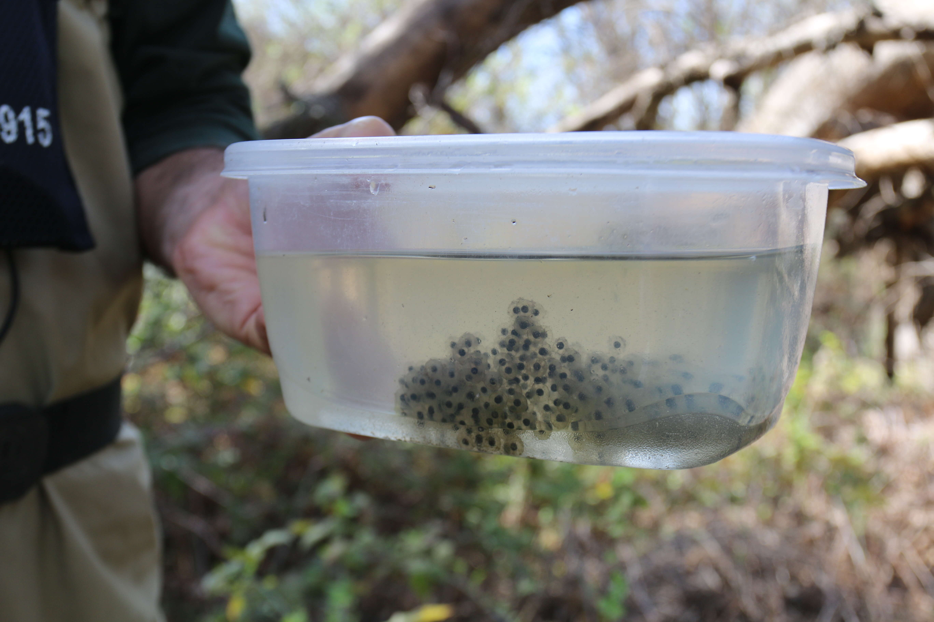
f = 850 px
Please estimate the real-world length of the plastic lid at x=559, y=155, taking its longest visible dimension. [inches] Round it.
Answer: 8
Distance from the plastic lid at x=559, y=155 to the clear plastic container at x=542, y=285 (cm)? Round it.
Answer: 4
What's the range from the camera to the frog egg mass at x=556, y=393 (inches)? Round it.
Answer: 12
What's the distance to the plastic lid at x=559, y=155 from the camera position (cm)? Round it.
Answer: 27
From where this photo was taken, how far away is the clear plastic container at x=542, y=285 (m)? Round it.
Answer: 0.28
